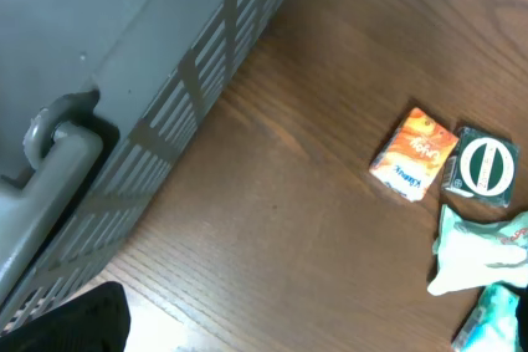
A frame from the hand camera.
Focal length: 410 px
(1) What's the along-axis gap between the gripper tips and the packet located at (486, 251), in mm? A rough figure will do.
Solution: That'd be 223 millimeters.
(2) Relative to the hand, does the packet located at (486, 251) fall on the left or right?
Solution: For the packet located at (486, 251), it's right.
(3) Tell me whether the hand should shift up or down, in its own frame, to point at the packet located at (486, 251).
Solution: Move down.
